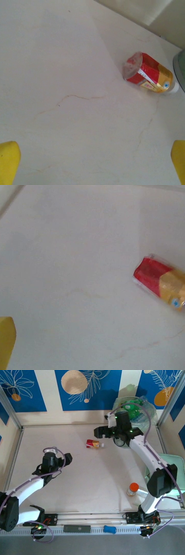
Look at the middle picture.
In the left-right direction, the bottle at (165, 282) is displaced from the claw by 9.1 cm right.
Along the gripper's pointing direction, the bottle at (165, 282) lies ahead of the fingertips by 18.5 cm.
